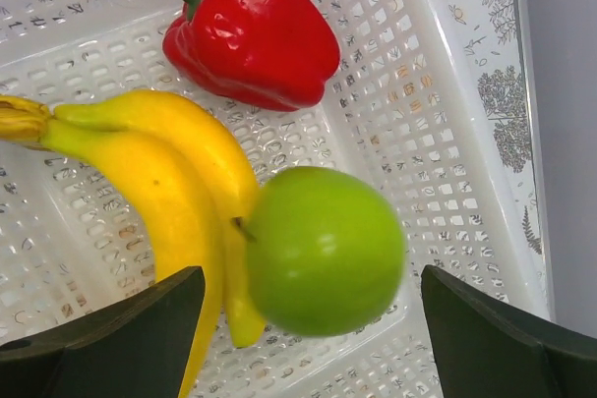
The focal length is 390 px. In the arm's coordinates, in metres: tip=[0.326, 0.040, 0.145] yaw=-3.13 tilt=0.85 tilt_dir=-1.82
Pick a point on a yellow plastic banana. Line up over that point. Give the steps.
Yellow plastic banana: pixel (157, 173)
Where the gripper would land: (291, 262)
Error right in the image ≈ -0.062 m
Error up in the image ≈ 0.043 m
Image right, in the arm's axes = (cos(yaw), sin(yaw)) = (cos(-3.13), sin(-3.13)) = (-1.000, -0.012)
Image up, in the arm's axes = (-sin(yaw), cos(yaw)) = (0.012, -1.000)
Move = error right * image right + error up * image up = -0.062 * (-1.000, -0.012) + 0.043 * (0.012, -1.000) = (0.063, -0.042) m
New position = tip + move = (0.326, 0.040) + (0.063, -0.042) = (0.389, -0.002) m
Length of the move = sqrt(0.063^2 + (-0.042)^2) = 0.076 m
Lined up already (within 0.02 m)? 0.076 >= 0.02, so no
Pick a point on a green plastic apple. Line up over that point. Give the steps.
Green plastic apple: pixel (325, 250)
Where the gripper would land: (291, 262)
Error right in the image ≈ 0.014 m
Error up in the image ≈ 0.007 m
Image right, in the arm's axes = (cos(yaw), sin(yaw)) = (cos(-3.13), sin(-3.13)) = (-1.000, -0.012)
Image up, in the arm's axes = (-sin(yaw), cos(yaw)) = (0.012, -1.000)
Move = error right * image right + error up * image up = 0.014 * (-1.000, -0.012) + 0.007 * (0.012, -1.000) = (-0.014, -0.007) m
New position = tip + move = (0.326, 0.040) + (-0.014, -0.007) = (0.312, 0.033) m
Length of the move = sqrt((-0.014)^2 + (-0.007)^2) = 0.016 m
Lined up already (within 0.02 m)? 0.016 < 0.02, so yes
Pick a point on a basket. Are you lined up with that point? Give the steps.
Basket: pixel (471, 133)
Where the gripper would land: (291, 262)
Error right in the image ≈ 0.096 m
Error up in the image ≈ 0.066 m
Image right, in the arm's axes = (cos(yaw), sin(yaw)) = (cos(-3.13), sin(-3.13)) = (-1.000, -0.012)
Image up, in the arm's axes = (-sin(yaw), cos(yaw)) = (0.012, -1.000)
Move = error right * image right + error up * image up = 0.096 * (-1.000, -0.012) + 0.066 * (0.012, -1.000) = (-0.095, -0.067) m
New position = tip + move = (0.326, 0.040) + (-0.095, -0.067) = (0.231, -0.027) m
Length of the move = sqrt((-0.095)^2 + (-0.067)^2) = 0.116 m
Lined up (within 0.02 m)? 0.116 >= 0.02, so no
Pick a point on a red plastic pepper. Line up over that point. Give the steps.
Red plastic pepper: pixel (254, 44)
Where the gripper would land: (291, 262)
Error right in the image ≈ -0.015 m
Error up in the image ≈ 0.108 m
Image right, in the arm's axes = (cos(yaw), sin(yaw)) = (cos(-3.13), sin(-3.13)) = (-1.000, -0.012)
Image up, in the arm's axes = (-sin(yaw), cos(yaw)) = (0.012, -1.000)
Move = error right * image right + error up * image up = -0.015 * (-1.000, -0.012) + 0.108 * (0.012, -1.000) = (0.016, -0.108) m
New position = tip + move = (0.326, 0.040) + (0.016, -0.108) = (0.342, -0.068) m
Length of the move = sqrt(0.016^2 + (-0.108)^2) = 0.109 m
Lined up already (within 0.02 m)? 0.109 >= 0.02, so no
